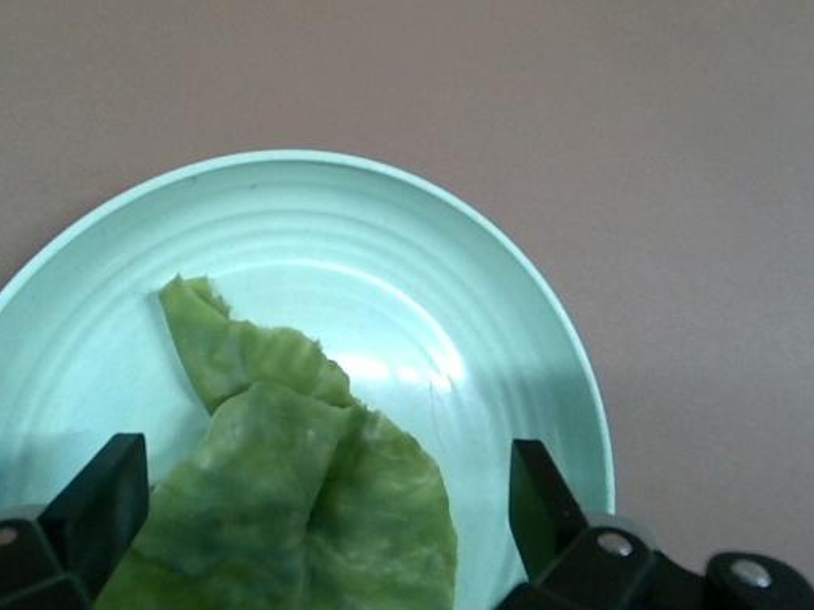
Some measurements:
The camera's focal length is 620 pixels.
> How far is the lettuce at pixel (305, 505) from my fingertips?
1.2 cm.
